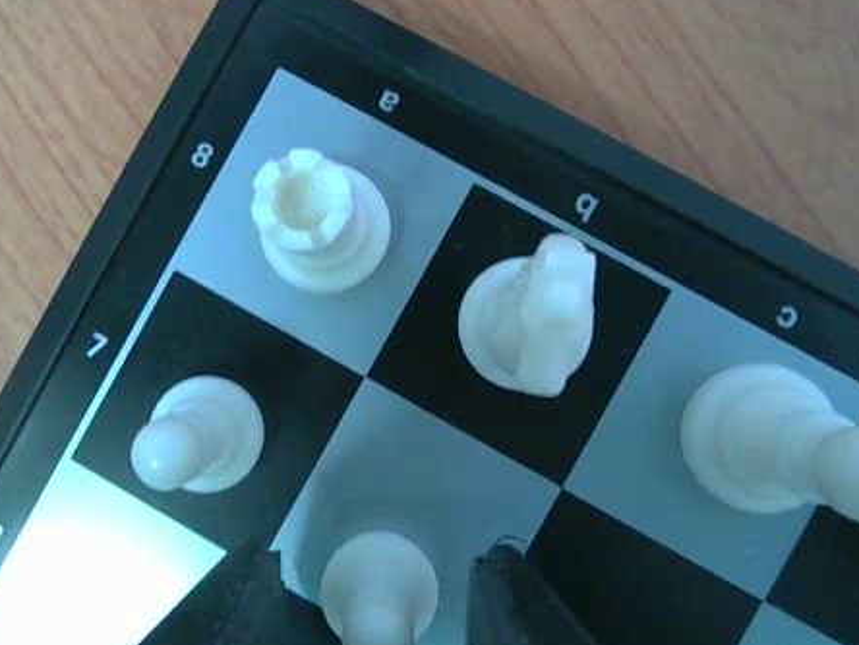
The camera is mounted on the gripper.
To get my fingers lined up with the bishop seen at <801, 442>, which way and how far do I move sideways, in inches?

2 in right

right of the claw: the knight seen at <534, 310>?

yes

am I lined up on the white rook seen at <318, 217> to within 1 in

no

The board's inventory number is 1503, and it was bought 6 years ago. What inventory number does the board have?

1503

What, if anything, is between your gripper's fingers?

A white piece with a rounded top is between my dark fingers, though I can't tell whether they are touching it.

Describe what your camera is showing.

It shows the corner of a black and grey chessboard with several white pieces on it, resting on a wood-grain surface.

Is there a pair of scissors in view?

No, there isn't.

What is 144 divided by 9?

16

